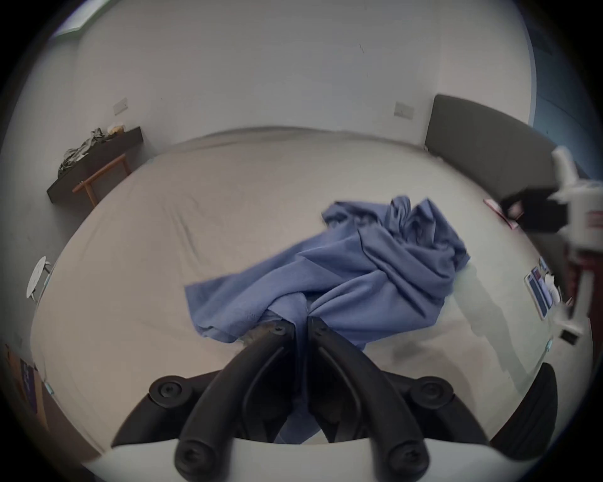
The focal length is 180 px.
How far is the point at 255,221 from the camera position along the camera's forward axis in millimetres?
340

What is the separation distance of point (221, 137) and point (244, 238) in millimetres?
936

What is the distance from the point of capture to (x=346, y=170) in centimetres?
54.4

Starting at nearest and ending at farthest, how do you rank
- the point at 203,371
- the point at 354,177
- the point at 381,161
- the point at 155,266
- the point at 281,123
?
the point at 203,371 → the point at 155,266 → the point at 354,177 → the point at 381,161 → the point at 281,123

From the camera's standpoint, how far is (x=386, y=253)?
0.204 meters

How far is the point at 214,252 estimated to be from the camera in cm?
28.0

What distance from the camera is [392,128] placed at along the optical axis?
106.5 centimetres

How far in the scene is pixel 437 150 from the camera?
0.974m

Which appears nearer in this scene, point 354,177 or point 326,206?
point 326,206

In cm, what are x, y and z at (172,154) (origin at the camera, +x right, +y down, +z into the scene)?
(-74.8, -50.6, 77.2)

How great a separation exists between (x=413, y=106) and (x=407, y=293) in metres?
1.504

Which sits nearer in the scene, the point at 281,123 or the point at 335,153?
the point at 335,153

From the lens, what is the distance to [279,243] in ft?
0.980

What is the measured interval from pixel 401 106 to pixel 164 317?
1.630 metres

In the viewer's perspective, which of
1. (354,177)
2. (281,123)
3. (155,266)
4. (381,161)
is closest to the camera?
(155,266)

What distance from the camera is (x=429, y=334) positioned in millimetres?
186

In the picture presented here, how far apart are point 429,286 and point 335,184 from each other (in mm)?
359

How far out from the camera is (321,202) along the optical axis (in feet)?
1.293

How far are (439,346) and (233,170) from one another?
65.9 cm

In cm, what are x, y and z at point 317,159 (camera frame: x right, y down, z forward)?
(5.8, -29.9, 60.3)

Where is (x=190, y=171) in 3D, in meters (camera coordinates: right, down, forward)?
(-0.411, -0.259, 0.542)

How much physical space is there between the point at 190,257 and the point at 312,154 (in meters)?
0.575

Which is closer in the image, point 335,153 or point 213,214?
point 213,214
